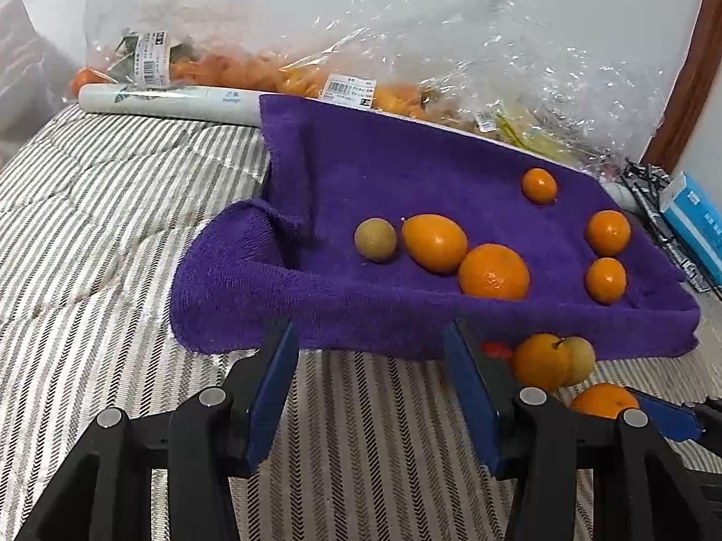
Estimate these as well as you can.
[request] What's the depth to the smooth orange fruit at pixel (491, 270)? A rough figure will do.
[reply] roughly 19 cm
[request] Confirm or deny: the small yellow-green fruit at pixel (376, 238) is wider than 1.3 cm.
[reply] yes
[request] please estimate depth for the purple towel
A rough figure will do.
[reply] roughly 17 cm
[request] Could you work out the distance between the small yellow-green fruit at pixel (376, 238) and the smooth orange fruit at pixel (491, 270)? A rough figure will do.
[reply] roughly 7 cm
